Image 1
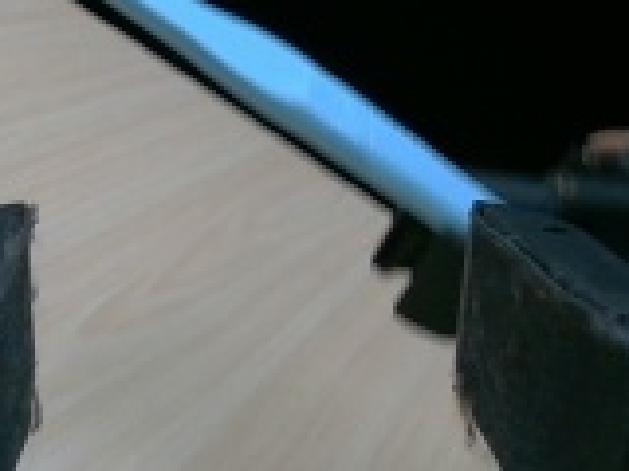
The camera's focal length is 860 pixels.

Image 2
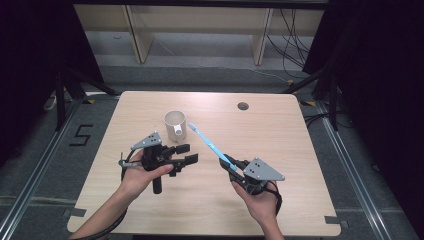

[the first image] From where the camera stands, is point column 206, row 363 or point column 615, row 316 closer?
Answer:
Point column 615, row 316.
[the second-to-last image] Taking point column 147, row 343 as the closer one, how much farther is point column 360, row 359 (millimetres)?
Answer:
Approx. 69 mm.
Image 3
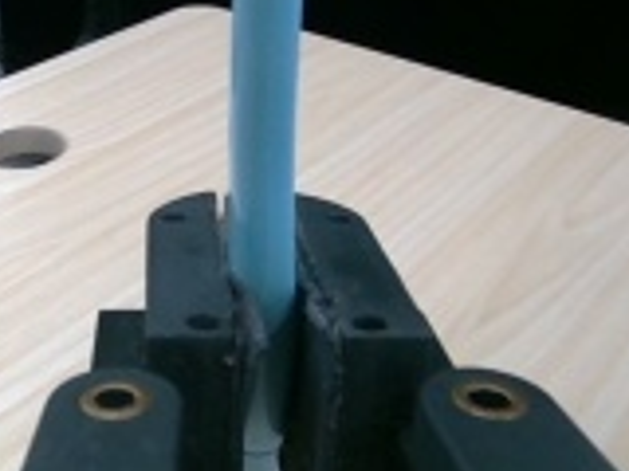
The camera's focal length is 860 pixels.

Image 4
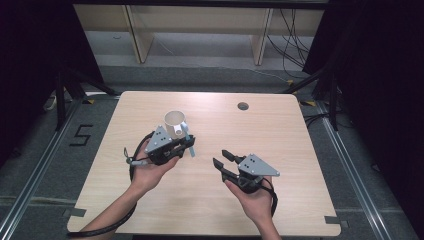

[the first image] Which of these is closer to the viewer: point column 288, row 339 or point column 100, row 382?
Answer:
Point column 100, row 382.
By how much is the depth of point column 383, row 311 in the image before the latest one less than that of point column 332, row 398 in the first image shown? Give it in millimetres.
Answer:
295 mm.
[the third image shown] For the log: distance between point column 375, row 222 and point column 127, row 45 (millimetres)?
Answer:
Approx. 272 mm.
